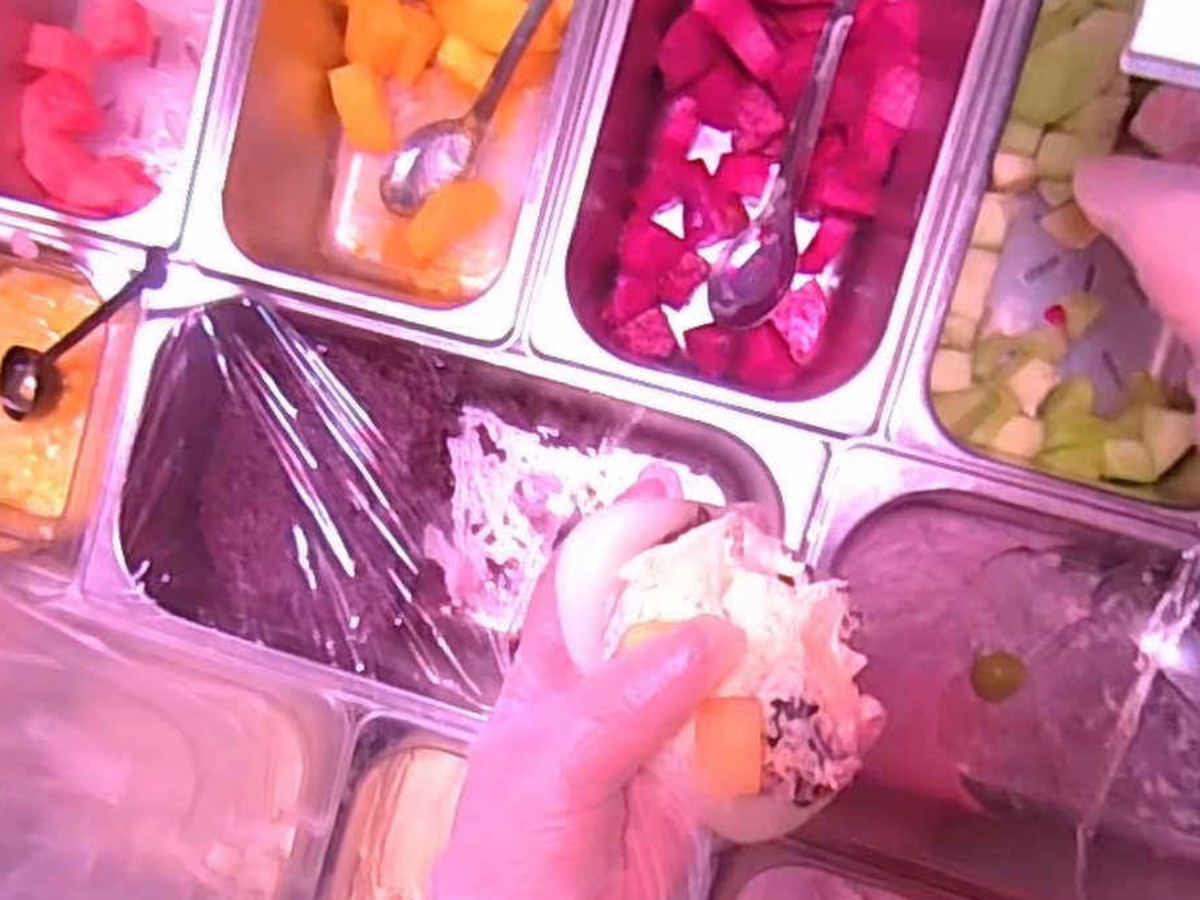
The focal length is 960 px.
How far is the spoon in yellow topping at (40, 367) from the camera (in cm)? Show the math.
Edge pixels: (160, 247), (7, 417)
Real size ≈ 11.4 cm
Size in pixels = sqrt((160 - 7)^2 + (417 - 247)^2) = 229 px
Depth = focal length * real size / size in pixels = 960 * 11.4 / 229 = 47.8 cm
